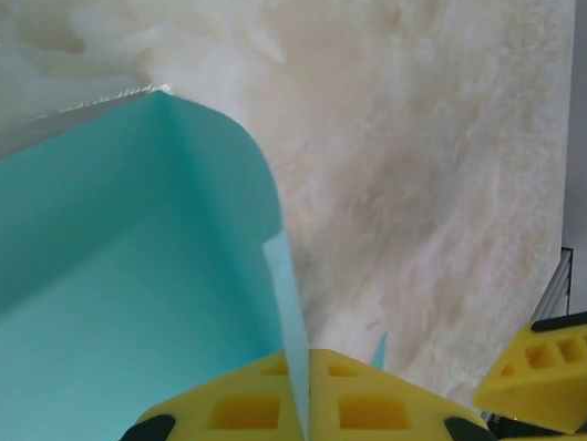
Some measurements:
> Checking: how far is the point at (62,13) from my camera right now?
(A) 7.1 centimetres
(B) 4.9 centimetres
(C) 10.1 centimetres
(C) 10.1 centimetres
> How far does the point at (301,207) sit from the point at (62,13)?
(A) 10.3 centimetres
(B) 5.8 centimetres
(C) 3.3 centimetres
(A) 10.3 centimetres
> Say how far the point at (289,143) is from the point at (339,272).
(A) 20.9 centimetres
(B) 6.8 centimetres
(C) 36.5 centimetres
(D) 11.9 centimetres
(B) 6.8 centimetres
> please estimate depth for the point at (582,440)
(A) 4.9 centimetres
(B) 9.7 centimetres
(C) 6.9 centimetres
(D) 13.7 centimetres
(D) 13.7 centimetres
> Depth reading at the point at (289,143)?
(A) 10.0 centimetres
(B) 16.4 centimetres
(B) 16.4 centimetres
> the depth at the point at (553,167)?
(A) 91.9 centimetres
(B) 48.1 centimetres
(B) 48.1 centimetres
